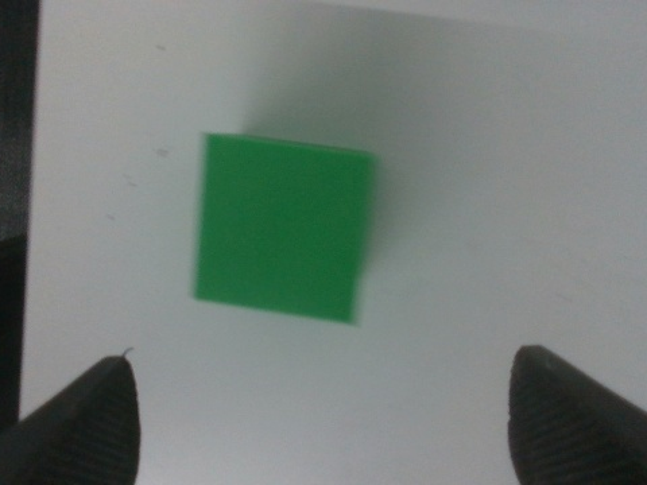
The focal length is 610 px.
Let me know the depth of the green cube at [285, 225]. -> Approximately 0.18 m.
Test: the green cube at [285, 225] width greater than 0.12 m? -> Nope.
